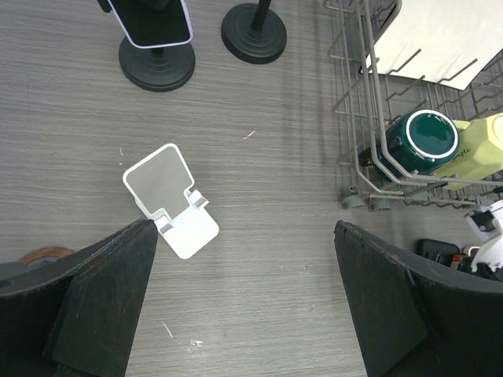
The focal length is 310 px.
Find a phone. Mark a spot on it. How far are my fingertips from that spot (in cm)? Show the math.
Where the fingertips would meet: at (245, 228), depth ≈ 14.9 cm
Phone: at (151, 27), depth ≈ 34.4 cm
Ahead = object depth - fingertip depth = 34.4 - 14.9 = 19.5 cm
Right of the fingertips ≈ -11.0 cm
Down from the fingertips ≈ -20.1 cm
Distance = √(ahead² + right² + down²) = √(19.5² + (-11.0)² + (-20.1)²) = 30.1 cm
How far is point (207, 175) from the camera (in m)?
0.44
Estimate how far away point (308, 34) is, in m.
0.55
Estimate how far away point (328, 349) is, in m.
0.42
